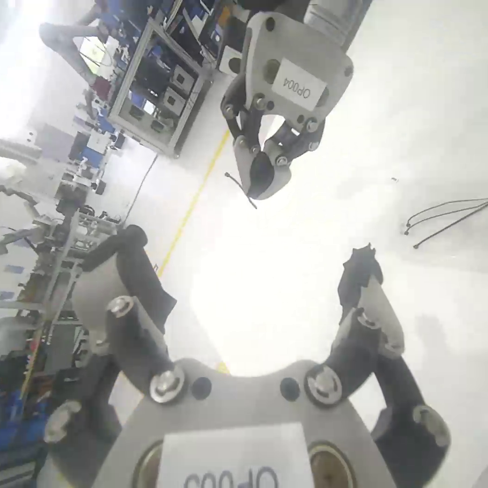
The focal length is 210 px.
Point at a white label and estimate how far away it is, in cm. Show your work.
Location: (270, 456)
Edges: (161, 455), (308, 455)
Size in the image = 308 − 161 = 147 px
Real size ≈ 3.3 cm
Distance from the camera = focal length × real size ÷ size in the image = 210 × 3.3 ÷ 147 = 4.7 cm
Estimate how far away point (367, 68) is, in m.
0.426
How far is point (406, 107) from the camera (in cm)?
34.8
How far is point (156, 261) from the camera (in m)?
2.614
